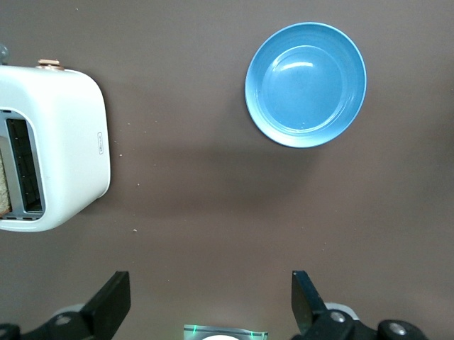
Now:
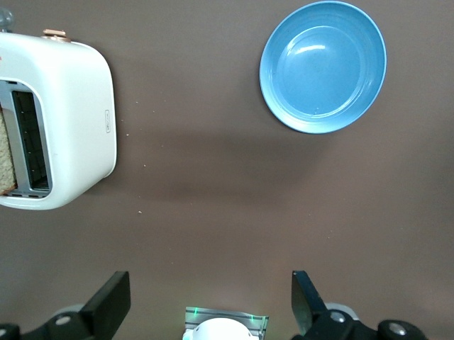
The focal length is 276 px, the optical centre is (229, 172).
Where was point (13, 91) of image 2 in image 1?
[8, 119]
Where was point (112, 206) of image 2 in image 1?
[107, 225]
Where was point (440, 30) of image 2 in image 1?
[415, 45]
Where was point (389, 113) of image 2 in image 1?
[373, 125]
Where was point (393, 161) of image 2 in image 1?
[381, 171]
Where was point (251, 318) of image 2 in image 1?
[250, 334]
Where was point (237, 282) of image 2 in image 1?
[234, 297]
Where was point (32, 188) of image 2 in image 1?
[26, 210]
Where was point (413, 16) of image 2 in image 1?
[388, 34]
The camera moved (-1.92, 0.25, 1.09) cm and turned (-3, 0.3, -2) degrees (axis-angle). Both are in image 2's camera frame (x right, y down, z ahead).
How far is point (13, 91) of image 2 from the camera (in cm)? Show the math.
Match in image 1: (8, 119)
Lens distortion: small
Corrected for the turn = (8, 119) rotated by (3, -0.3, 2) degrees = (5, 96)
Parallax in x = 5 - 13 = -8 px, too small to triangulate
Depth by eye ≈ 32.8 cm
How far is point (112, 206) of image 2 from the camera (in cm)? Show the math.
Match in image 1: (107, 225)
Lens distortion: small
Corrected for the turn = (107, 225) rotated by (3, -0.3, 2) degrees = (105, 206)
Parallax in x = 105 - 112 = -7 px, too small to triangulate
Depth by eye ≈ 55.3 cm
